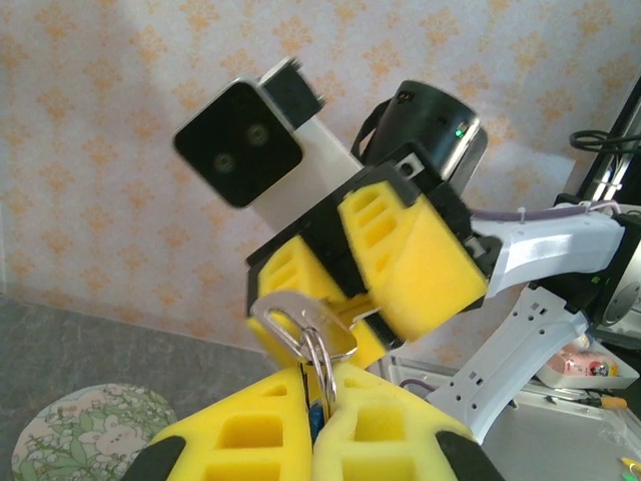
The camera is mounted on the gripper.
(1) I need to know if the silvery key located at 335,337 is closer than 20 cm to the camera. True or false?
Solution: True
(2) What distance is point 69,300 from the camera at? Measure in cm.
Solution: ~77.6 cm
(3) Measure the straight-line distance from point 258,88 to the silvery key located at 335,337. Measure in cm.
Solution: ~10.4 cm
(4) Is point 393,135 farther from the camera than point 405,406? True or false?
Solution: True
